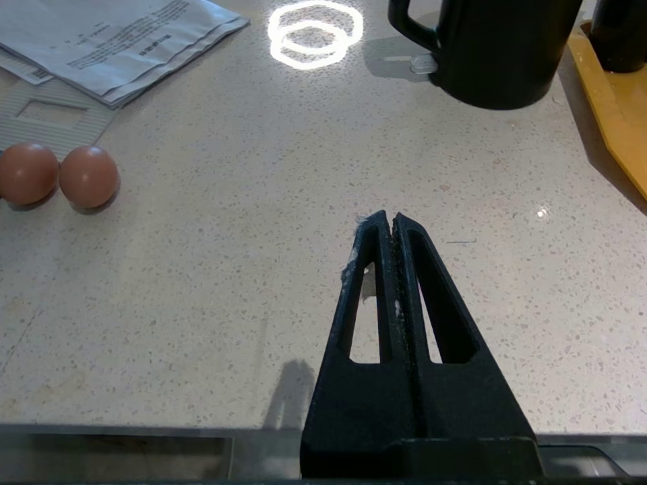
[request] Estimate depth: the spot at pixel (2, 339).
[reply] 33.6 centimetres
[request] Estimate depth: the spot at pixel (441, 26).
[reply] 42.9 centimetres
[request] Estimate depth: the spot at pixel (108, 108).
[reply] 46.7 centimetres
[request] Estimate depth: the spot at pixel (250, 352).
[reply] 32.0 centimetres
